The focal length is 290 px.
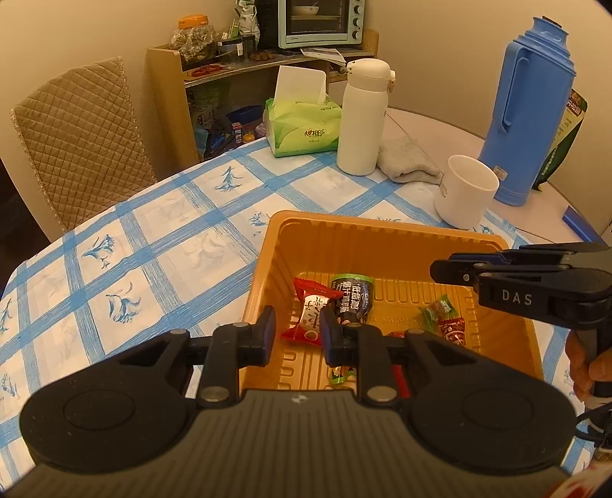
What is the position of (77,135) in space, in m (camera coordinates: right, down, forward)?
(-0.744, -0.360, 0.689)

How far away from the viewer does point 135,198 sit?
0.414m

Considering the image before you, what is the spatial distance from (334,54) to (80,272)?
109.4 cm

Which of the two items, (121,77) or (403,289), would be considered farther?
(121,77)

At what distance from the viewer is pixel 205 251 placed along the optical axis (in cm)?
34.5

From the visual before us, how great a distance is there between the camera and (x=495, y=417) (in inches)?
1.69

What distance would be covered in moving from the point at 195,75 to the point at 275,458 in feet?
3.063

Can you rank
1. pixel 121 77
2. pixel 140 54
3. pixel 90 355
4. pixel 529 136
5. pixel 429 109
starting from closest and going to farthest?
pixel 90 355, pixel 529 136, pixel 121 77, pixel 140 54, pixel 429 109

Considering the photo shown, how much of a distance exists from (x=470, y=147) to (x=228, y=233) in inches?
22.81

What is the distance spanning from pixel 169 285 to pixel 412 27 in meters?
1.253

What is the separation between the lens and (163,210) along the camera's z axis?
395mm

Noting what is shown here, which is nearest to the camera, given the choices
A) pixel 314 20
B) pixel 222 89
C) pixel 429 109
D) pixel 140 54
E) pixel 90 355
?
pixel 90 355

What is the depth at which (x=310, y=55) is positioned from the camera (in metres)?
0.890

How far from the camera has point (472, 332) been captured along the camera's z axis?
0.267 meters

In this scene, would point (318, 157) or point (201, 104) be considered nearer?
point (318, 157)

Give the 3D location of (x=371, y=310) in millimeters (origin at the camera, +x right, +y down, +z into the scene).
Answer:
(77, 72, 292)

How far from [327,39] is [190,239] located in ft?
3.524

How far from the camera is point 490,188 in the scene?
0.342 m

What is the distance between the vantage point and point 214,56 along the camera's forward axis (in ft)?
2.806

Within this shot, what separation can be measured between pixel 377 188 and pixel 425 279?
0.590ft

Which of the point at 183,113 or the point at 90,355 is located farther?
the point at 183,113

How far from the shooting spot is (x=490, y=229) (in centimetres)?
37.7

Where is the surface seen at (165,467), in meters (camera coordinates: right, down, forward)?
(-0.024, 0.041, 0.035)
